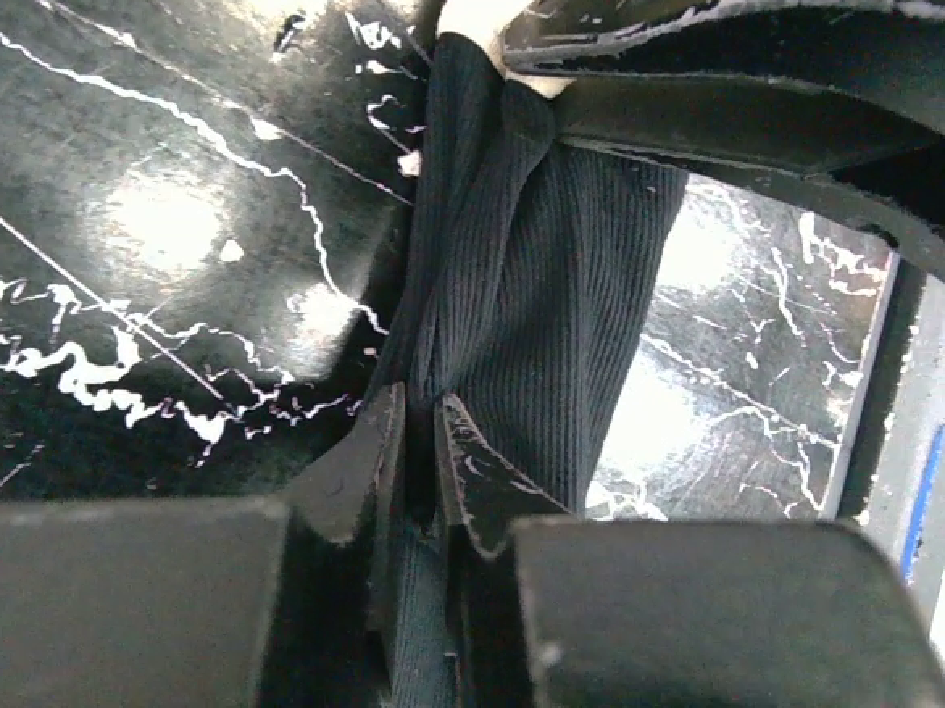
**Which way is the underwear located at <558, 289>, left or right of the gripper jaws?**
The underwear located at <558, 289>? right.

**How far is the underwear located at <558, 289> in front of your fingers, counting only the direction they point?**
3.0 centimeters forward.

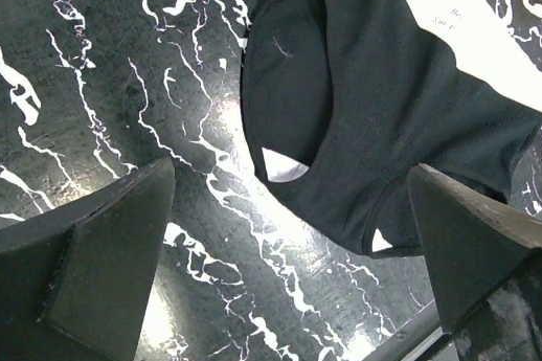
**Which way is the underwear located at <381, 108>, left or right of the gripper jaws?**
The underwear located at <381, 108>? right.

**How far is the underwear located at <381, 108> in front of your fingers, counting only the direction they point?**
13.9 centimeters forward.

